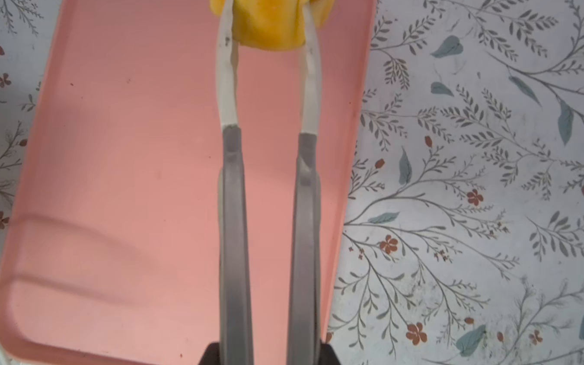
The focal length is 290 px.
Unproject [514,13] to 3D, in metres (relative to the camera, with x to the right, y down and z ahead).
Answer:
(0.214, -0.152, 0.304)

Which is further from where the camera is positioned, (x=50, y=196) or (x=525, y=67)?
(x=525, y=67)

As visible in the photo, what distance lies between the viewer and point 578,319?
10.93 inches

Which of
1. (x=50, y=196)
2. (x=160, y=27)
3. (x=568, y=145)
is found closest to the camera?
(x=50, y=196)

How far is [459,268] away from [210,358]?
0.848 ft

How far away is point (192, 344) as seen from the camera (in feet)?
0.76

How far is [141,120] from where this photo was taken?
24.8 cm

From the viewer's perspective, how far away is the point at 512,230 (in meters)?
0.28

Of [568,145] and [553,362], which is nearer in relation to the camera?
[553,362]

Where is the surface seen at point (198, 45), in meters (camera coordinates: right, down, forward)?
(-0.085, -0.115, 0.260)

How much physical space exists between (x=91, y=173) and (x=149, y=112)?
0.07m

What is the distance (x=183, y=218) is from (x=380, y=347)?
0.20 m

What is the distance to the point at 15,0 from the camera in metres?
0.25

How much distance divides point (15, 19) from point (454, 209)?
0.43 m

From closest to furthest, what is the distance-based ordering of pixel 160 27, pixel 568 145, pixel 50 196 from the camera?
pixel 50 196 → pixel 160 27 → pixel 568 145

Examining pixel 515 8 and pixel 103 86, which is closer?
pixel 103 86

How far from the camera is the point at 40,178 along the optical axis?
9.11 inches

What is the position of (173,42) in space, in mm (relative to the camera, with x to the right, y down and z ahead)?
(-108, -117, 258)

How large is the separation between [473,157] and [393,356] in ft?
0.61

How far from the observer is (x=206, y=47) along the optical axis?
0.856 ft

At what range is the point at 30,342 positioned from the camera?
0.22m

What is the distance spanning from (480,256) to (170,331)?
28.0 cm

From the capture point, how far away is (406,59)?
0.29 metres
